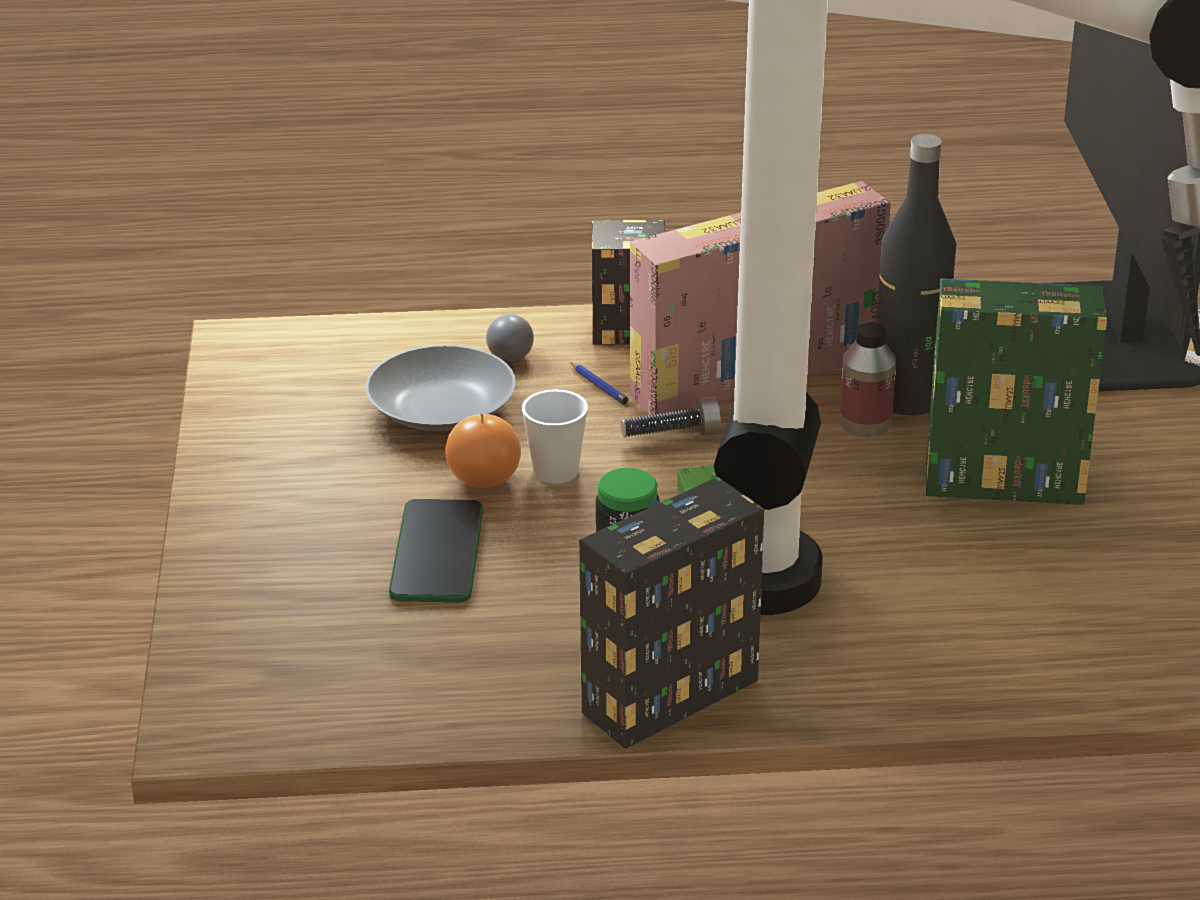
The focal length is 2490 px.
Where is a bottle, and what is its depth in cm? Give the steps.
Location: (915, 278)
Endpoints: (880, 272), (953, 276)
Size in pixels = √((953 − 880)² + (276 − 272)²) = 73 px
Real size ≈ 7.4 cm
Depth = focal length × real size / size in pixels = 2490 × 7.4 / 73 = 252.4 cm
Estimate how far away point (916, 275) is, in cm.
252.0
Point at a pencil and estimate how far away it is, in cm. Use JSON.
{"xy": [600, 383], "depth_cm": 265.4}
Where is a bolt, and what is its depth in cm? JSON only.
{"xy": [676, 420], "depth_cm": 256.3}
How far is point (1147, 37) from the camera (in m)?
2.004
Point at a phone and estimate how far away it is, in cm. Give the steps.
Location: (436, 551)
Endpoints: (397, 545), (476, 556)
Size in pixels = √((476 − 397)² + (556 − 545)²) = 80 px
Real size ≈ 7.9 cm
Depth = focal length × real size / size in pixels = 2490 × 7.9 / 80 = 245.9 cm
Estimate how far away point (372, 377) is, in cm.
262.6
